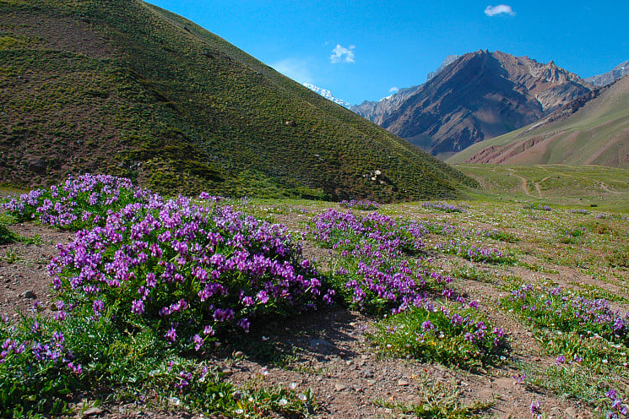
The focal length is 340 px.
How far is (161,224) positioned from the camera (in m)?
5.32

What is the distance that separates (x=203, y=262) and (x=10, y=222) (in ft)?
23.6

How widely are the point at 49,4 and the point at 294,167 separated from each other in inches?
1787

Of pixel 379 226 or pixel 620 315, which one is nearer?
pixel 620 315

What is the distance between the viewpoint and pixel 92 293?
4.39m

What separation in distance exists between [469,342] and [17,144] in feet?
105

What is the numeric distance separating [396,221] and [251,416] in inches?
393

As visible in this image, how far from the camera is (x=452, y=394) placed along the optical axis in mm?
3895

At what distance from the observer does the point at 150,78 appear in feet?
136

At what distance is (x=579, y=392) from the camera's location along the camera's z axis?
4.03 metres

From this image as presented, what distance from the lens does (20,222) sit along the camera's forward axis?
28.8ft

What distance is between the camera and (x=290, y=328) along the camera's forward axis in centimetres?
517

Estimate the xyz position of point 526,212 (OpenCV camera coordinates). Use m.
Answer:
(15.51, 0.21, 24.73)

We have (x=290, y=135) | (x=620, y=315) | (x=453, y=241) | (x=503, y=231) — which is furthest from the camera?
(x=290, y=135)

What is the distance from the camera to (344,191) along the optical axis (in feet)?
114

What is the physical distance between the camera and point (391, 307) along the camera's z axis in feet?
19.5

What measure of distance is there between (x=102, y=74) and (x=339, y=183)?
90.0 ft

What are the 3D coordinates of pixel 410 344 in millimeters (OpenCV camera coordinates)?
(1331, 1854, 4709)

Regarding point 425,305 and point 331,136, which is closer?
point 425,305

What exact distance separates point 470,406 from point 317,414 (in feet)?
5.45

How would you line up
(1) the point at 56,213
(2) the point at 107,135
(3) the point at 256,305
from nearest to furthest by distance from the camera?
(3) the point at 256,305
(1) the point at 56,213
(2) the point at 107,135

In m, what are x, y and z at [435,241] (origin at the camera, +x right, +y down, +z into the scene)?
(4.16, 1.09, 11.69)

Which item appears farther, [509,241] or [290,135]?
[290,135]
